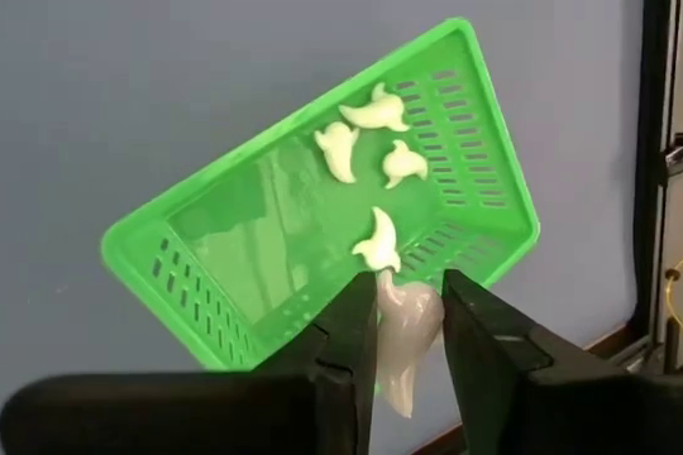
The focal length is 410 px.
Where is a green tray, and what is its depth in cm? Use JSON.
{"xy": [229, 257], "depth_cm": 18.6}
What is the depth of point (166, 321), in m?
0.12
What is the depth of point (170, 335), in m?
0.18
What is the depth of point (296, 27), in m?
0.18
